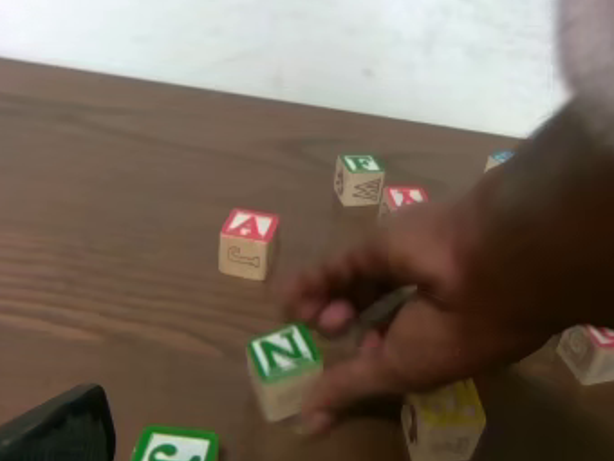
If the column index for the cube at (x=250, y=226) were accidentally copied from the pale block at (x=443, y=414), would it be too large or too small, with columns numbered left to right?
[1] too small
[2] too large
2
The gripper is over the cube at (x=250, y=226) and must go to the pale block at (x=443, y=414). Which way across the image should it move, right or left?
[1] left
[2] right
2
